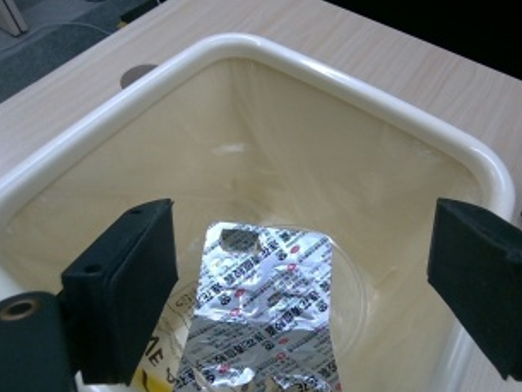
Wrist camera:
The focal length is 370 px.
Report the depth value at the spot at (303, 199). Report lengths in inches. 9.9 in
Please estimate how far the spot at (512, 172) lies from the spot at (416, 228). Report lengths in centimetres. 20.3 cm
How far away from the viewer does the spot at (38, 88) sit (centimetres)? 37.4 cm
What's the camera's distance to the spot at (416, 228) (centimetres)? 19.9 cm
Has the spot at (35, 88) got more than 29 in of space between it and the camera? No
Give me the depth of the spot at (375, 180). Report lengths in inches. 7.9 in
